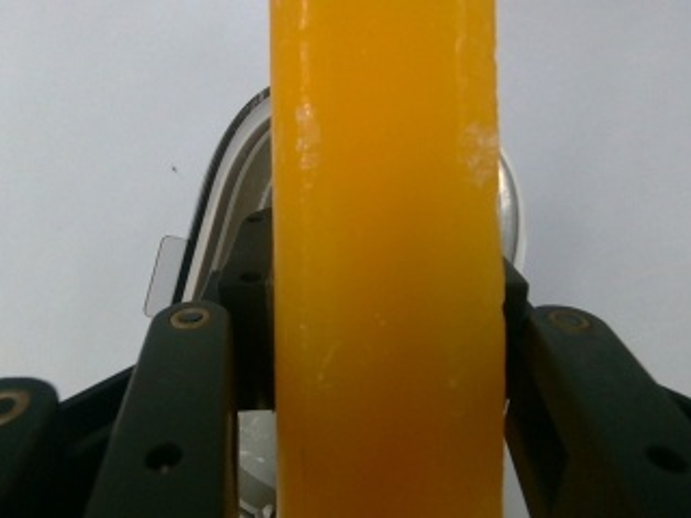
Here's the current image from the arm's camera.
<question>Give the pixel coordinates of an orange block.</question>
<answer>(385, 260)</answer>
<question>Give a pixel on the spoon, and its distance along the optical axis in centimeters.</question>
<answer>I don't see the spoon anywhere in the frame.</answer>
